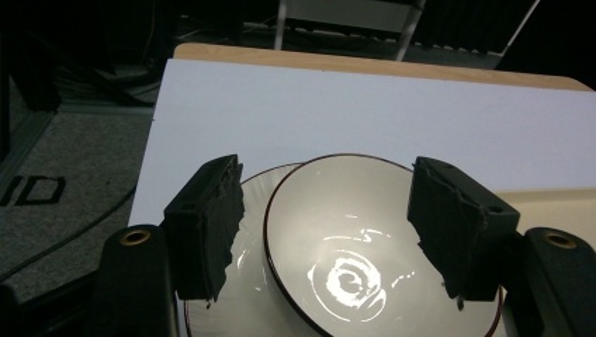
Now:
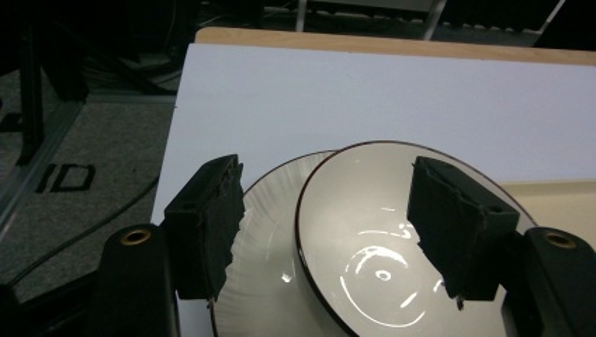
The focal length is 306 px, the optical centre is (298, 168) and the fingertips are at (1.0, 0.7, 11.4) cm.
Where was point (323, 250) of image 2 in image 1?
[291, 255]
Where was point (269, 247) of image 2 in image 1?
[241, 253]
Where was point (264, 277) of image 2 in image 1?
[236, 281]
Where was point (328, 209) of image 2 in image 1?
[295, 216]
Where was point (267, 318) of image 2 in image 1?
[239, 319]
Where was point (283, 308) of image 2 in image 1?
[254, 311]
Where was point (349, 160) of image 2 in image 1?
[312, 171]
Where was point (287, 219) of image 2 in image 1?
[258, 227]
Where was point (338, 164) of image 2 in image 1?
[303, 175]
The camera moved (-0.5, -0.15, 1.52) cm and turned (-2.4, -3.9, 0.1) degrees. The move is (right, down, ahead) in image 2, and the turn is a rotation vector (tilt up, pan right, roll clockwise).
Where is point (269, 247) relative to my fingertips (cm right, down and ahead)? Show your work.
In image 1: (241, 253)
Lens distortion: small
Corrected for the turn = (241, 253) rotated by (2.4, 3.9, -0.1) degrees = (263, 239)
Shift in y = 239 − 247 = -8 px, too small to triangulate
Depth ≈ 18.6 cm
Right of the camera = (x − centre x) × depth / focal length = (269 − 298) × 18.6 / 306 = -1.8 cm
Down from the camera = (y − centre y) × depth / focal length = (247 − 168) × 18.6 / 306 = 4.8 cm
Offset = (right, down, depth) − fingertips = (-1.8, 4.8, 18.6) − (1.0, 0.7, 11.4) = (-2.8, 4.1, 7.2) cm
Between the fingers? no
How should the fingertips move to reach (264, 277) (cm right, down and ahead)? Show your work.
In image 1: (236, 281)
Lens distortion: small
Corrected for the turn = (236, 281) rotated by (2.4, 3.9, -0.1) degrees = (258, 266)
Shift in y = 266 − 277 = -11 px
Pixels from centre = 266 − 168 = 98 px
Depth = (focal length × move down − pixels from centre × move ahead) / shift = (306 × (-0.15) − 98 × 1.52) / (-11) = (-45.9 − 148.96) / (-11) = -194.86 / (-11) = 17.7 cm
Right of the camera = (x − centre x) × depth / focal length = (264 − 298) × 17.7 / 306 = -2.0 cm
Down from the camera = (y − centre y) × depth / focal length = (277 − 168) × 17.7 / 306 = 6.3 cm
Offset = (right, down, depth) − fingertips = (-2.0, 6.3, 17.7) − (1.0, 0.7, 11.4) = (-3.0, 5.6, 6.3) cm
Between the fingers? no
